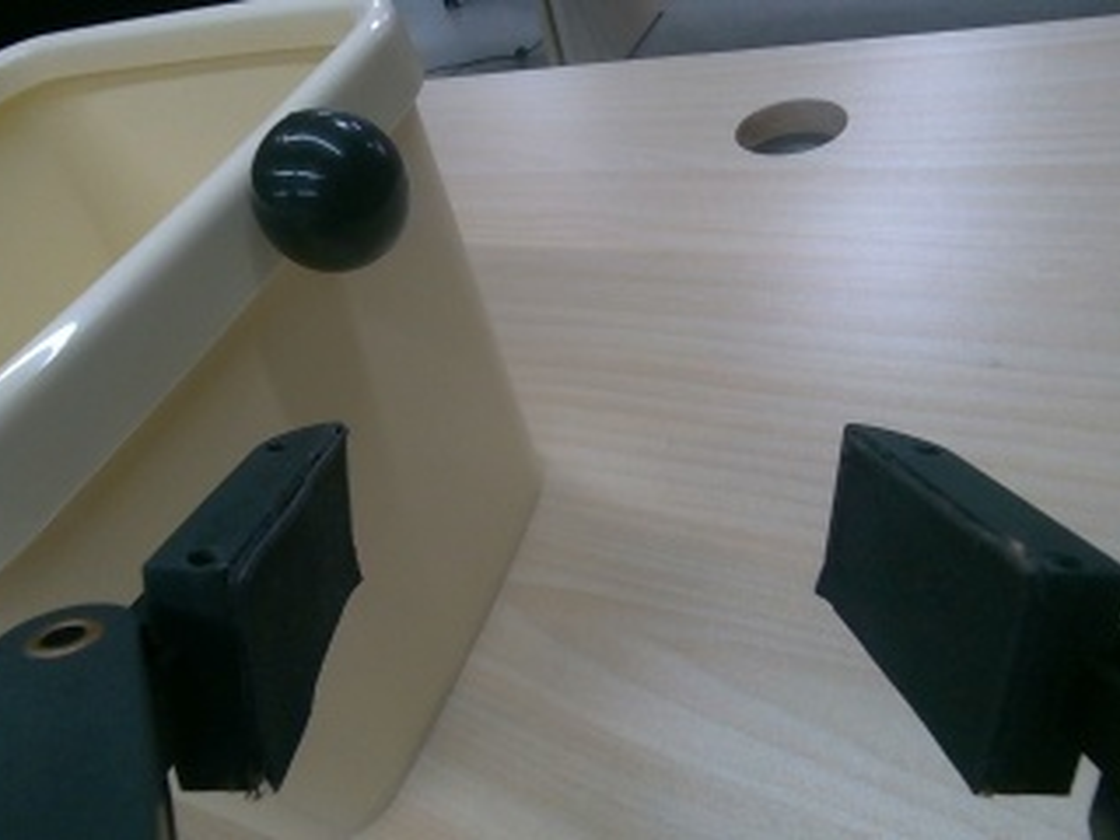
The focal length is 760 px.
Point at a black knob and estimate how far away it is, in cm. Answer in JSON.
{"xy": [327, 176], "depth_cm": 11.7}
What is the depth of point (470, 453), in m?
0.209
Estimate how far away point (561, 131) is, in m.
0.418
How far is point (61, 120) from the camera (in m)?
0.223
